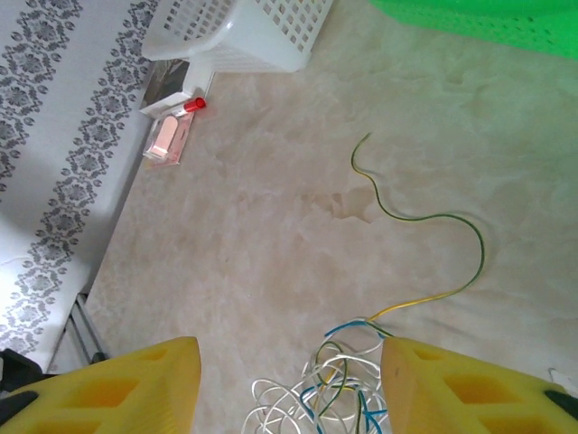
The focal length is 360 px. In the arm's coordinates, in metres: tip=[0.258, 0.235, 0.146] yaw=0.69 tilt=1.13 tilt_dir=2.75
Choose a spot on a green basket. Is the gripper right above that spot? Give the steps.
Green basket: at (533, 24)
Where the gripper would land: (476, 375)
Error right in the picture ≈ 0.077 m
Error up in the picture ≈ 0.140 m
Picture right, in the arm's axes = (cos(yaw), sin(yaw)) = (cos(0.69), sin(0.69)) = (0.771, 0.637)
Picture up, in the arm's axes = (-sin(yaw), cos(yaw)) = (-0.637, 0.771)
Move = error right × picture right + error up × picture up = 0.077 × (0.771, 0.637) + 0.140 × (-0.637, 0.771) = (-0.030, 0.157) m
New position = tip + move = (0.258, 0.235) + (-0.030, 0.157) = (0.228, 0.392) m
Length of the move = √((-0.030)² + 0.157²) = 0.160 m
Lined up (within 0.02 m)? 0.160 ≥ 0.02, so no
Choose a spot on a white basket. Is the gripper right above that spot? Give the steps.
White basket: at (236, 35)
Where the gripper would land: (476, 375)
Error right in the picture ≈ -0.092 m
Error up in the picture ≈ 0.255 m
Picture right, in the arm's axes = (cos(yaw), sin(yaw)) = (cos(0.69), sin(0.69)) = (0.771, 0.637)
Picture up, in the arm's axes = (-sin(yaw), cos(yaw)) = (-0.637, 0.771)
Move = error right × picture right + error up × picture up = -0.092 × (0.771, 0.637) + 0.255 × (-0.637, 0.771) = (-0.233, 0.138) m
New position = tip + move = (0.258, 0.235) + (-0.233, 0.138) = (0.025, 0.373) m
Length of the move = √((-0.233)² + 0.138²) = 0.271 m
Lined up (within 0.02 m)? 0.271 ≥ 0.02, so no
